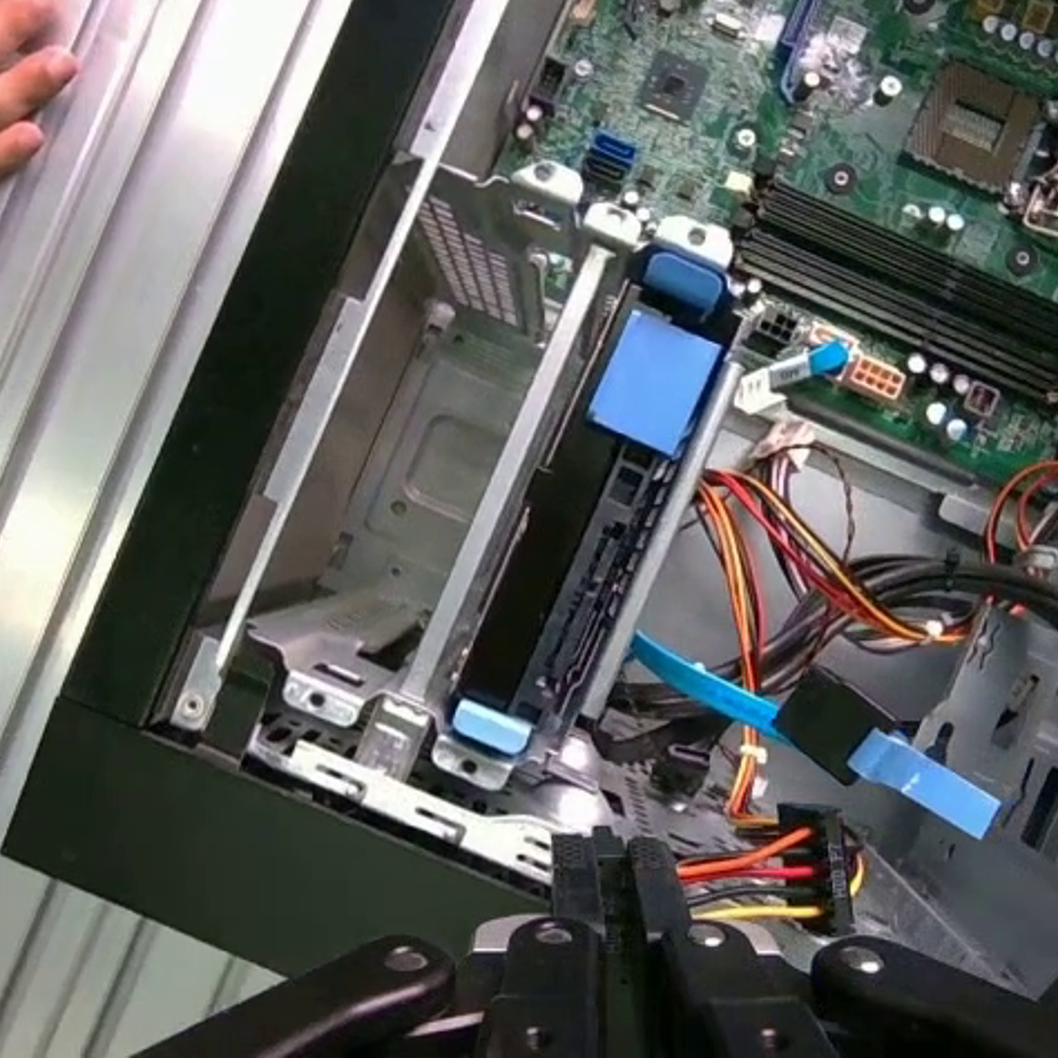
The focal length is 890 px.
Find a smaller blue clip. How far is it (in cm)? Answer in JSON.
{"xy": [489, 722], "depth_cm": 18.9}
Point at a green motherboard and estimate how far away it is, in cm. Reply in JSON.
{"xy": [898, 186], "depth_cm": 33.3}
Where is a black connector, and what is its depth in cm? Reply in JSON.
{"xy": [809, 849], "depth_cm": 17.2}
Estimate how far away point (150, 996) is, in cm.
35.5
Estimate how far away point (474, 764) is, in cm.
19.4
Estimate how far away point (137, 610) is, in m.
0.18
